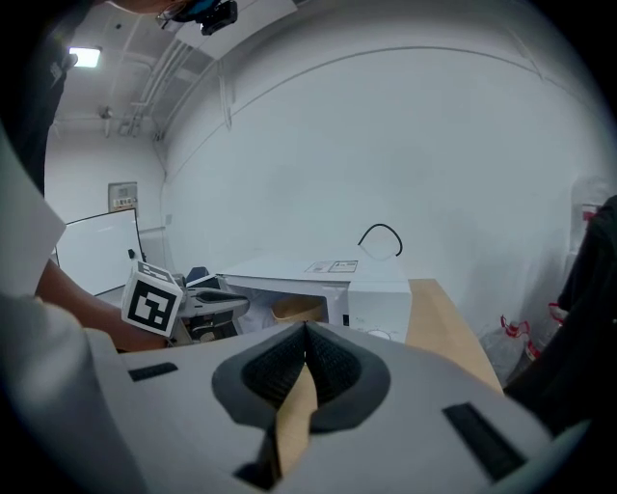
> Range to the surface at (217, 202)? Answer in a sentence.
I'd estimate 1075 millimeters.
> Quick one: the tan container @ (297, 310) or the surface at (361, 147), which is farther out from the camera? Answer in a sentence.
That would be the surface at (361, 147).
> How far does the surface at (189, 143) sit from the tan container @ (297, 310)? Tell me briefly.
Estimated: 2030 millimeters.
